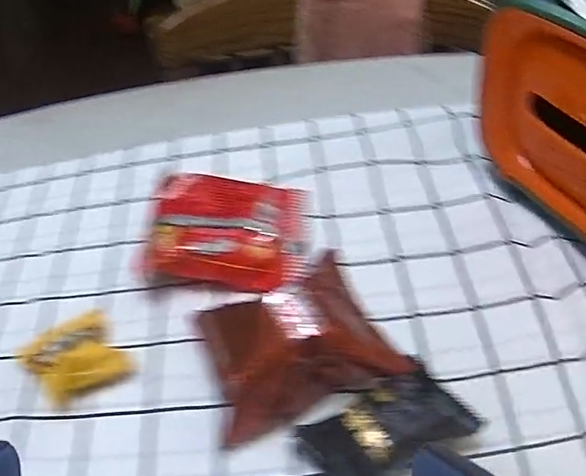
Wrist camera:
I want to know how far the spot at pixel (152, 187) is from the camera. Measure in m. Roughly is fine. 0.46 meters
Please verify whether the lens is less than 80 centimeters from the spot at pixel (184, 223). Yes
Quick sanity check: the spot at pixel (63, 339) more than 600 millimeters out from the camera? No
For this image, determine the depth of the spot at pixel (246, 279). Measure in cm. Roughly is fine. 36 centimeters
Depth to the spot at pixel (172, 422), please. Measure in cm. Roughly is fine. 30 centimeters
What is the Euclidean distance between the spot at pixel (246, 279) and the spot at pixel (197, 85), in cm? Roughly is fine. 28 centimeters
